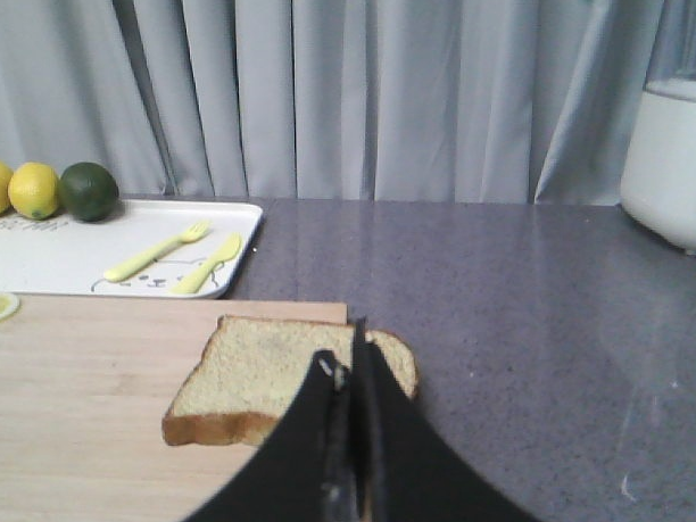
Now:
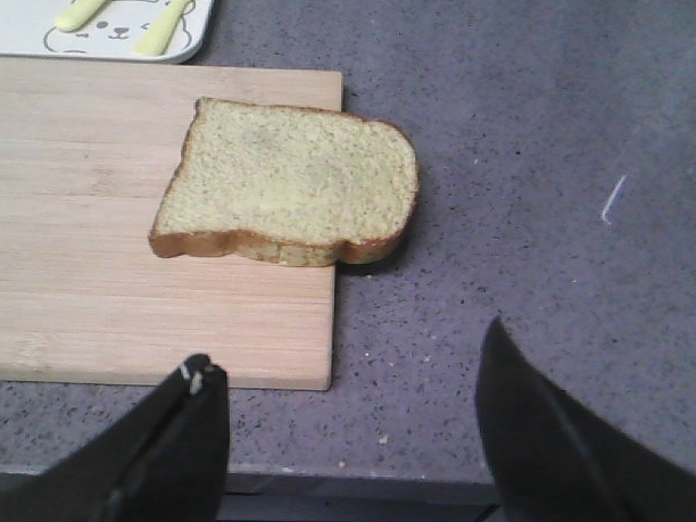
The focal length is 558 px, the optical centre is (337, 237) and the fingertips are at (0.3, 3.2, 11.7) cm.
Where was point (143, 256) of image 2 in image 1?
[153, 444]
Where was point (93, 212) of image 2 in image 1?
[112, 407]
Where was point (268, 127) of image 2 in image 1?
[281, 335]
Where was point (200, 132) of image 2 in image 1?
[220, 339]
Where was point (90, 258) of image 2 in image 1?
[101, 446]
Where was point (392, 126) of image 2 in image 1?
[392, 334]
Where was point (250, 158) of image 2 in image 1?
[264, 357]
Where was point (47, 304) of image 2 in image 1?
[51, 486]
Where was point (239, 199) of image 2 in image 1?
[250, 388]
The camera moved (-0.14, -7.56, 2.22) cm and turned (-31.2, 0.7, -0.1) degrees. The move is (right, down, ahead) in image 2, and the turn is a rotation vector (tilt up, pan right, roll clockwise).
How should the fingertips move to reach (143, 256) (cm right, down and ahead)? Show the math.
Match in image 1: (153, 444)
Lens distortion: small
Corrected for the turn = (153, 444) rotated by (31.2, -0.7, 0.1) degrees = (154, 130)
Disparity in y = 130 − 256 = -126 px
Pixels from centre = 130 − 237 = -107 px
Depth = (focal length × move down − pixels from centre × move ahead) / disparity = (558 × (-7.56) − (-107) × 2.22) / (-126) = (-4218.48 − (-237.54)) / (-126) = -3980.94 / (-126) = 31.6 cm
Right of the camera = (x − centre x) × depth / focal length = (143 − 337) × 31.6 / 558 = -11.0 cm
Down from the camera = (y − centre y) × depth / focal length = (256 − 237) × 31.6 / 558 = 1.1 cm
From the fingertips = (right, down, depth) − fingertips = (-11.0, 1.1, 31.6) − (0.3, 3.2, 11.7) = (-11.3, -2.1, 19.9) cm
If I closed now, would that point be between the fingertips? no
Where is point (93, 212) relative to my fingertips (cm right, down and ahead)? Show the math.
Match in image 1: (112, 407)
Lens distortion: small
Corrected for the turn = (112, 407) rotated by (31.2, -0.7, 0.1) degrees = (107, 95)
Disparity in y = 95 − 212 = -117 px
Pixels from centre = 95 − 237 = -142 px
Depth = (focal length × move down − pixels from centre × move ahead) / disparity = (558 × (-7.56) − (-142) × 2.22) / (-117) = (-4218.48 − (-315.24)) / (-117) = -3903.24 / (-117) = 33.4 cm
Right of the camera ≈ -14.4 cm
Down from the camera ≈ -1.5 cm
From the fingertips = (right, down, depth) − fingertips = (-14.4, -1.5, 33.4) − (0.3, 3.2, 11.7) = (-14.7, -4.7, 21.7) cm
If I closed now, would that point be between the fingertips? no
